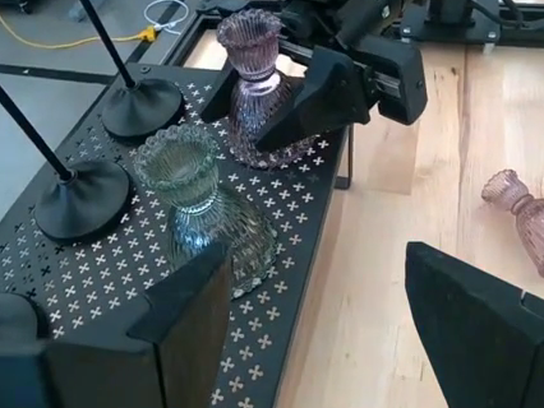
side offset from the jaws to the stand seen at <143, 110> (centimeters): 12.1 to the left
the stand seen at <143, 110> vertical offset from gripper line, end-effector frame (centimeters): 0.5 up
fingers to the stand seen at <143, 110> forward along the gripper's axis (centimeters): 22.8
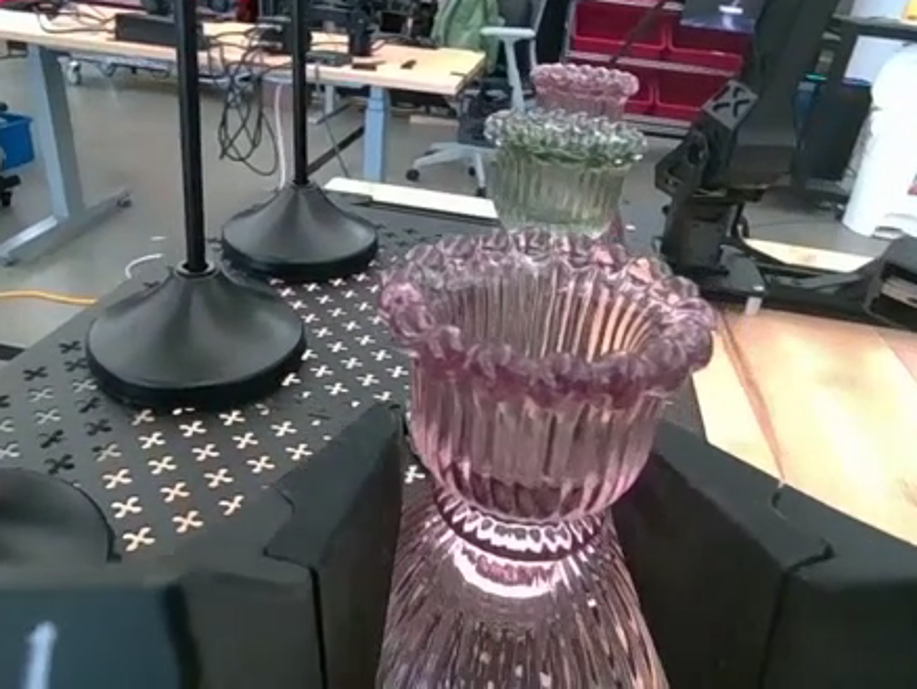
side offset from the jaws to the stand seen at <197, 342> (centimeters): 8.5 to the left
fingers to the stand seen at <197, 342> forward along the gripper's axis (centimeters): 9.0
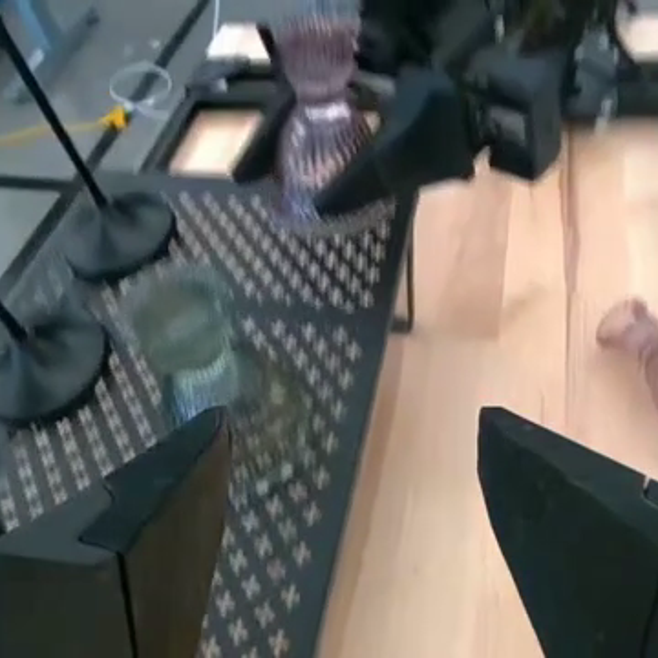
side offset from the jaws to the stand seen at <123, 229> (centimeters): 11.4 to the left
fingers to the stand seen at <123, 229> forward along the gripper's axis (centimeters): 23.8
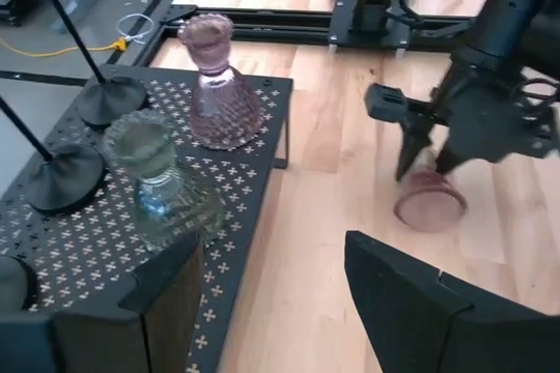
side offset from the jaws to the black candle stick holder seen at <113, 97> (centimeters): 13.6 to the left
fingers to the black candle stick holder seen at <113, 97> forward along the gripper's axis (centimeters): 22.7
